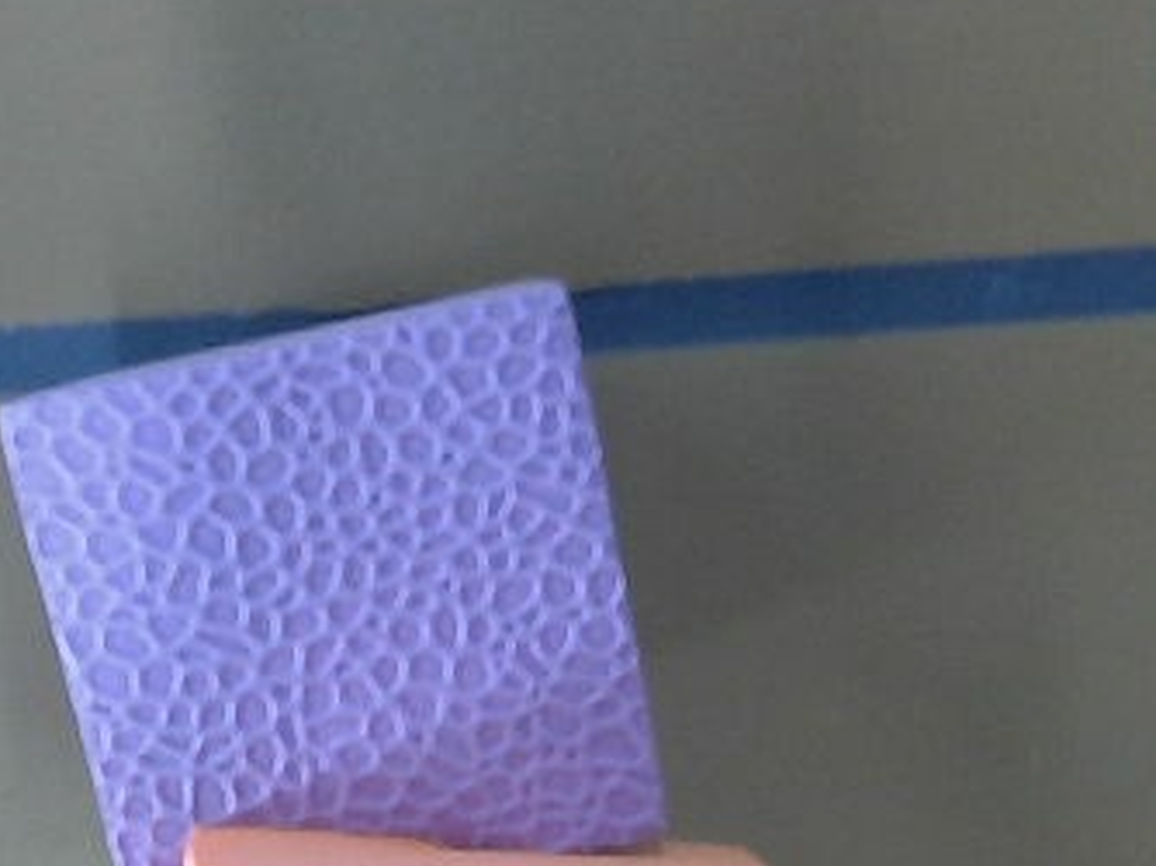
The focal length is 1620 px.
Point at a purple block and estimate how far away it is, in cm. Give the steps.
Position in the image: (327, 559)
Edge pixels: (63, 667), (616, 556)
Span in pixels = sqrt((616 - 63)^2 + (667 - 556)^2) = 564 px
Physical span ≈ 6.0 cm
Distance = focal length * physical span / span in pixels = 1620 * 6.0 / 564 = 17.2 cm
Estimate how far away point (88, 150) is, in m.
0.23
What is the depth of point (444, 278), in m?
0.23
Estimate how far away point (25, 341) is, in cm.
22.7
